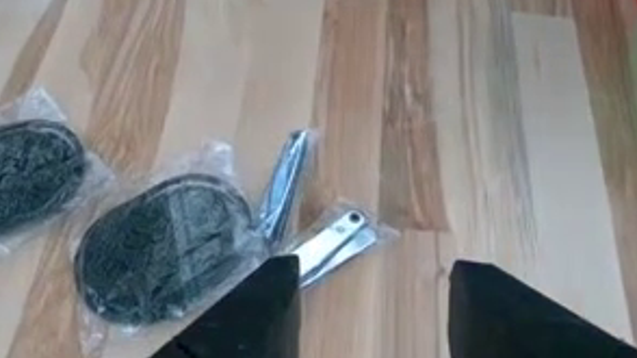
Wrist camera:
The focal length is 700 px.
1. How far does the camera sit from the spot at 471,185?
411 mm.
2. Work out how far the spot at 482,207 is from the spot at 128,341.
About 205 mm.
3. Need depth of the spot at 482,207 from the camera.
Somewhere near 402 mm.
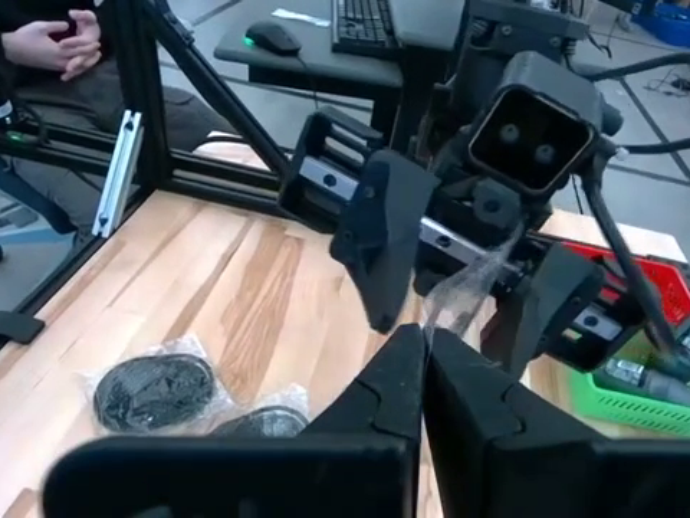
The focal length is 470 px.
4. How far does the camera sit from the spot at 35,52?
1054 mm.
5. Work out how far the spot at 26,315 is from the spot at 364,26.
About 854 mm.
6. Need depth of the spot at 689,492 from the camera.
Somewhere near 34 mm.
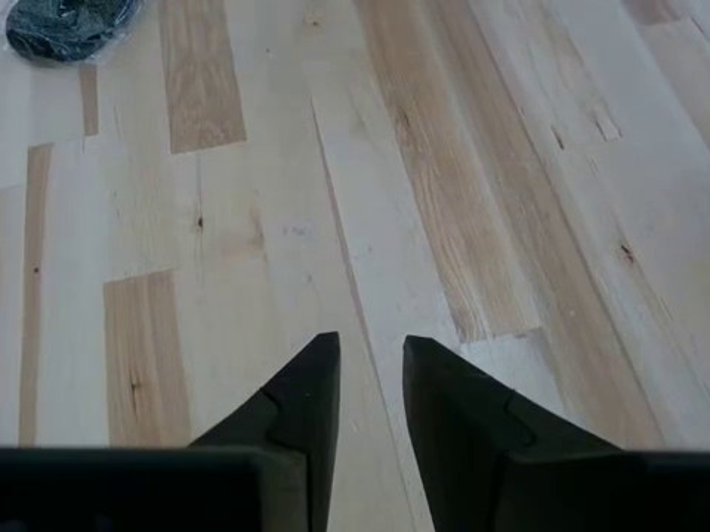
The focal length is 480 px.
7. How far does the camera sit from the spot at 89,89?
301 mm.
8. Work out how far the spot at 564,348 is from the spot at 237,98.
About 238 mm.
9. Need depth of the spot at 311,216 from the camera.
Somewhere near 270 mm.
